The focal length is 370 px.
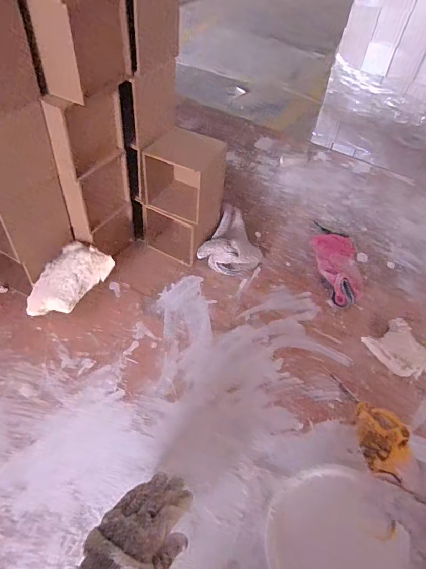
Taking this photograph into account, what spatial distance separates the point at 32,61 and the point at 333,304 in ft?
2.021

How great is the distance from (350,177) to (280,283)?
0.454m

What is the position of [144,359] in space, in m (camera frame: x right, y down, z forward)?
(-0.116, 0.125, 0.621)

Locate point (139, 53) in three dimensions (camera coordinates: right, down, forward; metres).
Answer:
(-0.107, -0.332, 0.532)

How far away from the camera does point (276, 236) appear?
838 mm

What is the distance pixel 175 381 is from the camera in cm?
59.6

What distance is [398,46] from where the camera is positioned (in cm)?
152.6

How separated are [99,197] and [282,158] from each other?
0.575m

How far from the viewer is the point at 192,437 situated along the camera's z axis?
0.540 meters

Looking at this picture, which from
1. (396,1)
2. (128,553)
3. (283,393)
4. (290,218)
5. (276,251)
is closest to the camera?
(128,553)

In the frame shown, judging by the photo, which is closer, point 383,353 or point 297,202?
point 383,353

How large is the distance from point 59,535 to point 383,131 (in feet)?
6.293

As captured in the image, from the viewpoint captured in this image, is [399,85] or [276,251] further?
[399,85]

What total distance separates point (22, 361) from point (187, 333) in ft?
0.883

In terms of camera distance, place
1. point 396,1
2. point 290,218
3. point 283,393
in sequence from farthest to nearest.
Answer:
1. point 396,1
2. point 290,218
3. point 283,393

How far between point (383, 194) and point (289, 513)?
2.624 ft

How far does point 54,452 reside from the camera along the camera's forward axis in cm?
50.9

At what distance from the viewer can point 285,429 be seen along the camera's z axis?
562mm

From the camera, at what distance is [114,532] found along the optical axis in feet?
1.313

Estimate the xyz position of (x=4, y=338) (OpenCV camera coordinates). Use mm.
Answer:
(-347, 89, 616)

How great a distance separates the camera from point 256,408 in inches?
22.62

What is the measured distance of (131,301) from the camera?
0.690m

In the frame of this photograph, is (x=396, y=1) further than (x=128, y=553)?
Yes
